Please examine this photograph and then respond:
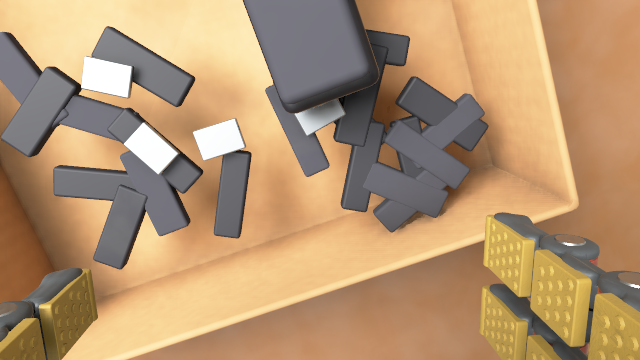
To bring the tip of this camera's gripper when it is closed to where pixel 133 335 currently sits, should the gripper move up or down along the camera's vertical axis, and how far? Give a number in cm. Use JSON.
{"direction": "down", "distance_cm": 5.4}

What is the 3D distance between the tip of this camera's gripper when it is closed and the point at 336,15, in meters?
0.121

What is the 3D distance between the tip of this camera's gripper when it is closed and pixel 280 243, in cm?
17.9

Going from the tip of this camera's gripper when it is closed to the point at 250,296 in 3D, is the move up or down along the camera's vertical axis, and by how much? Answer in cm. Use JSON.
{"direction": "down", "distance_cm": 3.1}

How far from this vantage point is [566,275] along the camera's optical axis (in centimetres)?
11.7

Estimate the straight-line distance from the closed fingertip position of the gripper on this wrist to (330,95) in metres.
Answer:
0.106

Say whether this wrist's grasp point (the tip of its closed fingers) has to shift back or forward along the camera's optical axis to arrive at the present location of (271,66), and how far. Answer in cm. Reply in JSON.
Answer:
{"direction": "forward", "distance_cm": 5.8}

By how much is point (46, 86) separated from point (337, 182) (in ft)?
0.632

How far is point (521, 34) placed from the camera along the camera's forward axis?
245mm

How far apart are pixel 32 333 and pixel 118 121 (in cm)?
16.7

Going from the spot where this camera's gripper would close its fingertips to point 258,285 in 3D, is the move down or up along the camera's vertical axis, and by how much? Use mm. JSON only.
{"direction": "down", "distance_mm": 28}

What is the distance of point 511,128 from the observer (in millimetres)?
297

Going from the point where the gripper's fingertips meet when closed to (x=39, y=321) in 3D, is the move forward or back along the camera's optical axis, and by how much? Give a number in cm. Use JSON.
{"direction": "back", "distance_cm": 3.0}

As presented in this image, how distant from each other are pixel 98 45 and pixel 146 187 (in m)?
0.082

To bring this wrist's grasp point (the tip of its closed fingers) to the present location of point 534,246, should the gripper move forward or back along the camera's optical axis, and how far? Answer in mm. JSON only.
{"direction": "back", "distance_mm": 27}

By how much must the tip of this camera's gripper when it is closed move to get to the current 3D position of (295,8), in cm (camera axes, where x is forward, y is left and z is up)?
(5.0, 0.1, 11.3)

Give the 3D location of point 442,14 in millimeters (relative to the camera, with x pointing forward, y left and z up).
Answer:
(328, -84, 113)

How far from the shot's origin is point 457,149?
350mm

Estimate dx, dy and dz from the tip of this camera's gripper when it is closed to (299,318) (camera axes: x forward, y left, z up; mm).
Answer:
(215, 7, -75)

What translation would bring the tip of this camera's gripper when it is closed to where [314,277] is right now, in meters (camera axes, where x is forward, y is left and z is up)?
(0.105, -0.006, -0.020)
